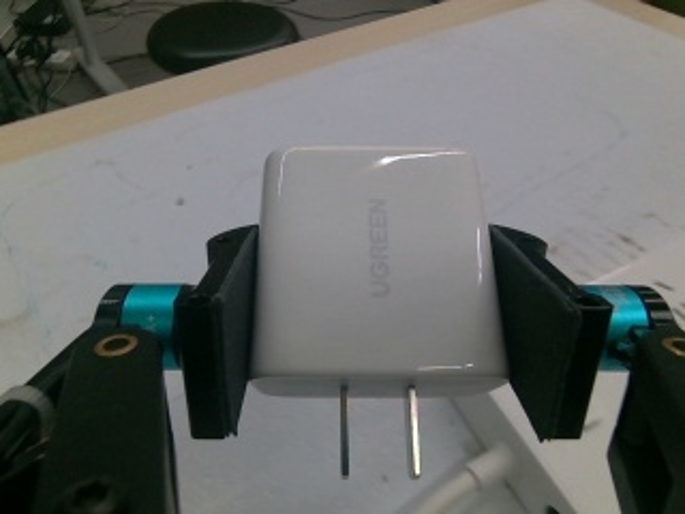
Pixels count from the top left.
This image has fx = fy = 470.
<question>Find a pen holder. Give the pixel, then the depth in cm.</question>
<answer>pen holder not visible</answer>
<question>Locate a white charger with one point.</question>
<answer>(373, 281)</answer>
